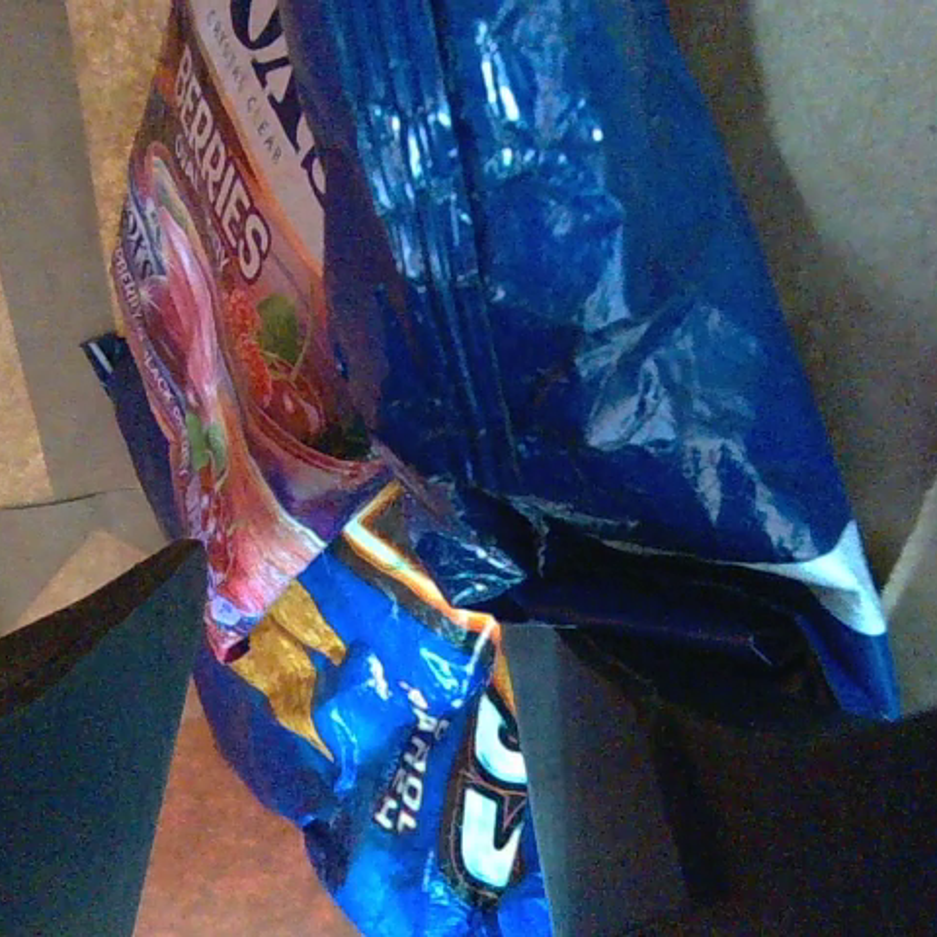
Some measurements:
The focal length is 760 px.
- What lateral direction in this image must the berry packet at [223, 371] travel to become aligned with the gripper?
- Right.
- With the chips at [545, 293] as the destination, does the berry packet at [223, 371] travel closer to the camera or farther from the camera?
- Closer.
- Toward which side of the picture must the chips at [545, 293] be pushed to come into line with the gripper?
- Left.
